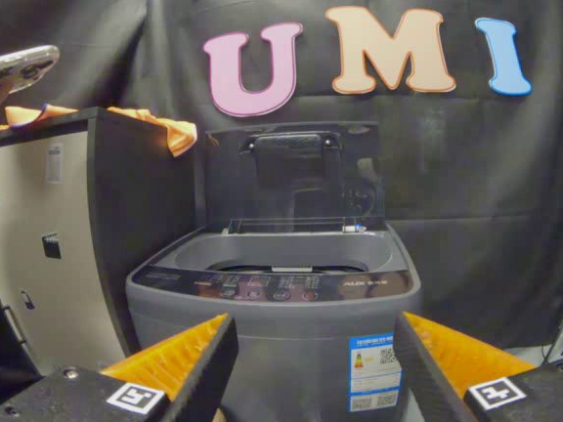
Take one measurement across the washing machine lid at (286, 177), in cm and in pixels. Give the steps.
Actual size ≈ 35.4 cm
Opposite edges: (198, 178), (380, 176)
Size in pixels = sqrt((380 - 198)^2 + (178 - 176)^2) = 182 px
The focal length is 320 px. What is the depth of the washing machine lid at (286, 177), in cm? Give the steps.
Distance = focal length * actual size / size in pixels = 320 * 35.4 / 182 = 62.2 cm
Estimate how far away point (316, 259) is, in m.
0.572
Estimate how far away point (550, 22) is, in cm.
74.4
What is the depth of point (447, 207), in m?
0.816
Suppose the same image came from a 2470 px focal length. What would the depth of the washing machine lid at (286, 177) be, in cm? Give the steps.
Distance = focal length * actual size / size in pixels = 2470 * 35.4 / 182 = 480.4 cm
